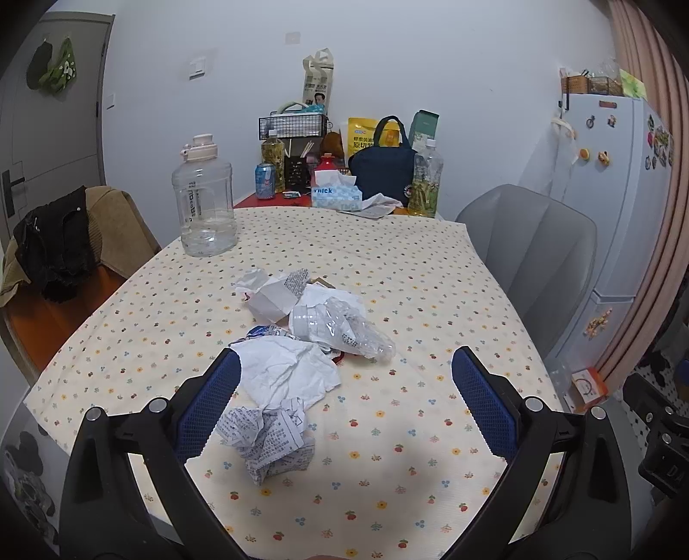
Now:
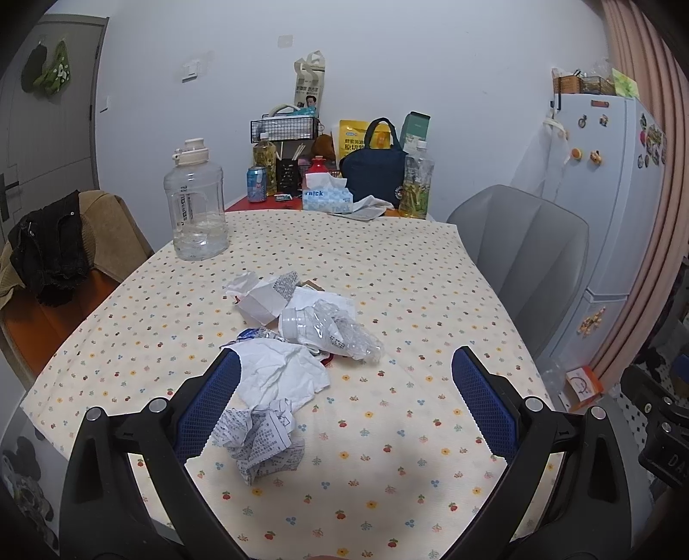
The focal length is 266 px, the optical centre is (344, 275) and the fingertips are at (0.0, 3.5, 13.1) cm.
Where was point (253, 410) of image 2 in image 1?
[264, 409]
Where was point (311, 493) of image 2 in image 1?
[321, 493]
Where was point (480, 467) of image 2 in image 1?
[490, 467]
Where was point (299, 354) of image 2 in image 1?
[310, 352]
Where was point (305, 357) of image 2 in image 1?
[316, 355]
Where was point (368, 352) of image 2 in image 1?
[380, 351]
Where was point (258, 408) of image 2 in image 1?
[269, 406]
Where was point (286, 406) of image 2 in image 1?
[298, 405]
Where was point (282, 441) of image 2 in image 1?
[294, 441]
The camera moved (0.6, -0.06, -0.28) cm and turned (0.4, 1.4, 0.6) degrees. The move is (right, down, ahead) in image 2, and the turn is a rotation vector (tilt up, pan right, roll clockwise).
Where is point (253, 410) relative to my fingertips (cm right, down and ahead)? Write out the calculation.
Same point in image 1: (264, 409)
Lens distortion: too large to triangulate
Depth by eye: about 16.4 cm
Right of the camera: about -6.5 cm
Down from the camera: about 9.6 cm
From the fingertips = (right, down, depth) - fingertips = (-6.5, 9.6, 16.4) - (0.0, 3.5, 13.1) = (-6.5, 6.1, 3.3) cm
Between the fingers? no
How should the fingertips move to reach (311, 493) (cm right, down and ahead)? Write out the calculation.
Same point in image 1: (321, 493)
Lens distortion: too large to triangulate
Depth by eye: about 15.2 cm
Right of the camera: about -2.5 cm
Down from the camera: about 16.7 cm
From the fingertips = (right, down, depth) - fingertips = (-2.5, 16.7, 15.2) - (0.0, 3.5, 13.1) = (-2.5, 13.2, 2.1) cm
Between the fingers? no
